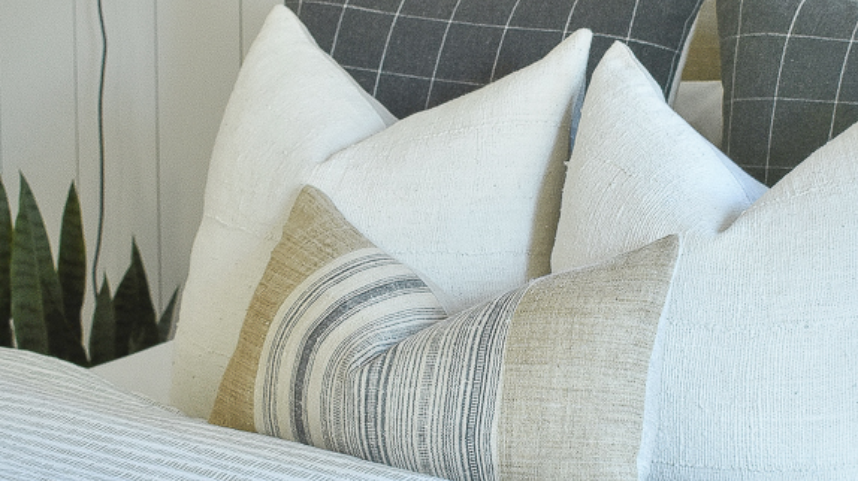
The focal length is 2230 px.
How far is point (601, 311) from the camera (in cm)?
222.5
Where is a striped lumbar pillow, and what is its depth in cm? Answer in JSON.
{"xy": [453, 369], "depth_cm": 224.7}
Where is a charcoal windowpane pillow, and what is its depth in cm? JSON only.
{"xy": [473, 18], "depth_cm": 280.6}
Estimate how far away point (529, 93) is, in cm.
256.7
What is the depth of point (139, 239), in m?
3.75
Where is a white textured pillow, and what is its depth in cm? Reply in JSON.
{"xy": [801, 305], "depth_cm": 224.7}
